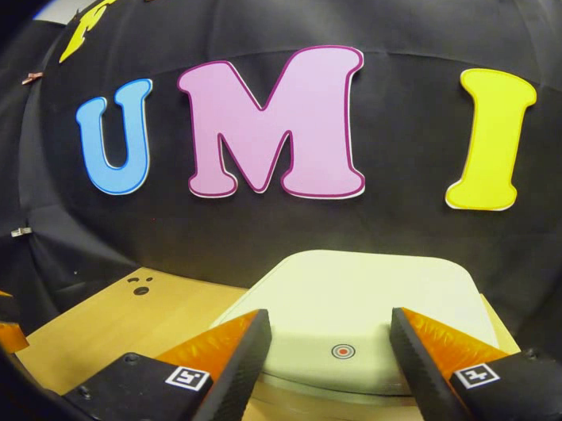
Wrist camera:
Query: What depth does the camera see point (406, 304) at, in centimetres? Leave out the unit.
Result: 17.7
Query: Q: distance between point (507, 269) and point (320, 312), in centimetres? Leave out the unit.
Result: 53.7
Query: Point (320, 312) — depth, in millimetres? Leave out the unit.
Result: 182
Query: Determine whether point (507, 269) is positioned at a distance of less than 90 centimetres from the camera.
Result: Yes.
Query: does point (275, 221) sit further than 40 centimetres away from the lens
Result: Yes.
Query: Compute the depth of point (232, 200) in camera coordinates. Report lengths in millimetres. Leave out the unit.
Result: 518
